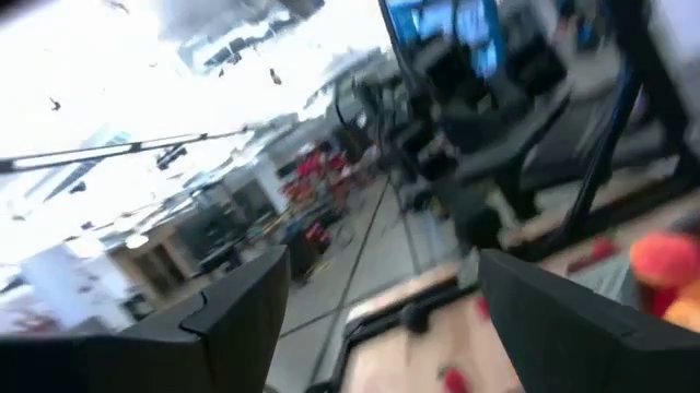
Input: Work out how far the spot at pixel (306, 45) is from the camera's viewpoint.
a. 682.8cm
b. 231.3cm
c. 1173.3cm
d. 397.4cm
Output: d
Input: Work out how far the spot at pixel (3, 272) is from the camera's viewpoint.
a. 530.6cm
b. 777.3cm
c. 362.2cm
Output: c
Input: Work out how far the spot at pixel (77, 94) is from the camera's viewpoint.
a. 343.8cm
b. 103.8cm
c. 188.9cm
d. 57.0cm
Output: a
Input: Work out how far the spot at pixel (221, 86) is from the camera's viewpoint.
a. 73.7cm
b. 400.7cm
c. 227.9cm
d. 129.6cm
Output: b
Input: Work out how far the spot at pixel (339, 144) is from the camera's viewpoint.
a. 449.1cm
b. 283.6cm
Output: a
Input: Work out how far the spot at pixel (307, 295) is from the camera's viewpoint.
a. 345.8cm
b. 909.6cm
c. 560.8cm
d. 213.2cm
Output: a
